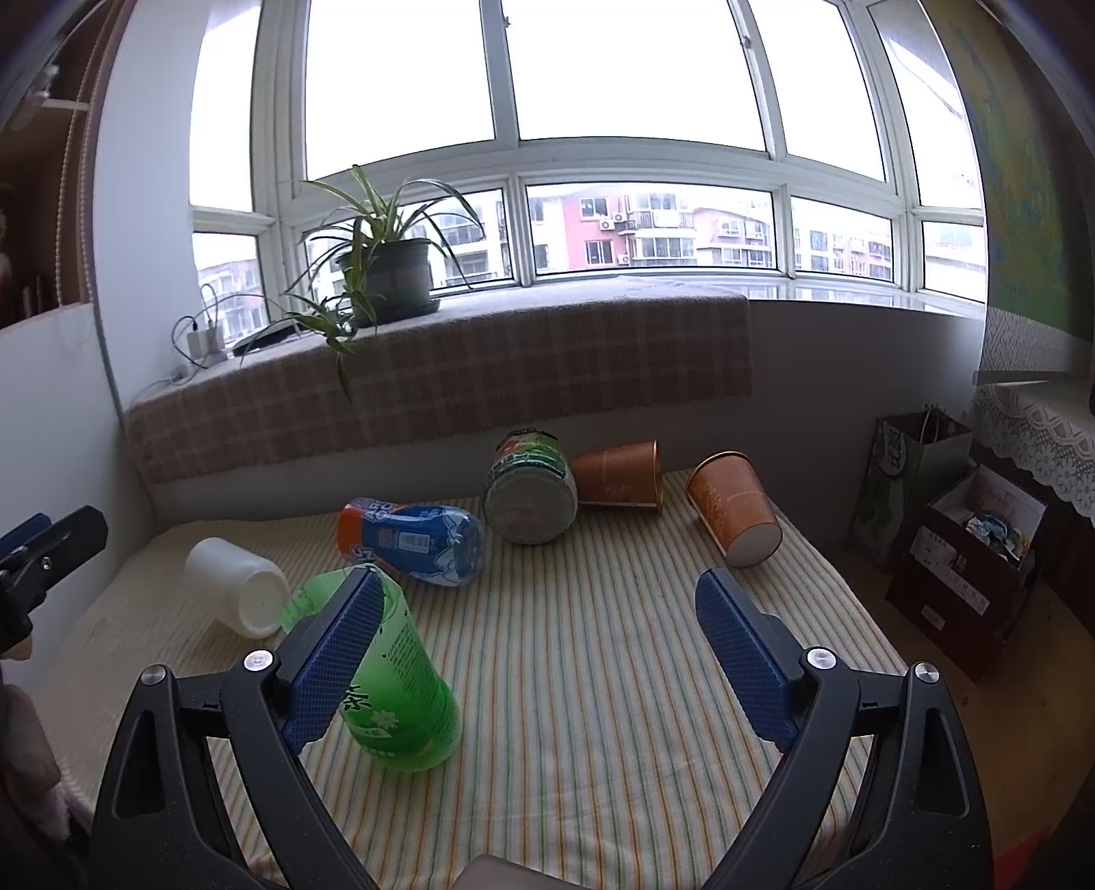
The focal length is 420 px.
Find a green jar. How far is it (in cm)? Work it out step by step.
Location: (531, 487)
Opposite edges: (484, 487), (576, 487)
Apparent size = 576 − 484 = 92 px
Physical size ≈ 7.9 cm
Distance from the camera = focal length × physical size ÷ apparent size = 420 × 7.9 ÷ 92 = 36.1 cm
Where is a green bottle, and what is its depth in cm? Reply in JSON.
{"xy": [394, 685], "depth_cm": 16.4}
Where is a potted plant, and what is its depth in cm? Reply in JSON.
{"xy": [384, 274], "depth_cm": 53.3}
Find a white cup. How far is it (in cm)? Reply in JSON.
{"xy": [237, 584], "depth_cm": 25.8}
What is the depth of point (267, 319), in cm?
103.4
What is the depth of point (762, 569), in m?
0.313
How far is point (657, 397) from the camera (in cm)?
49.8
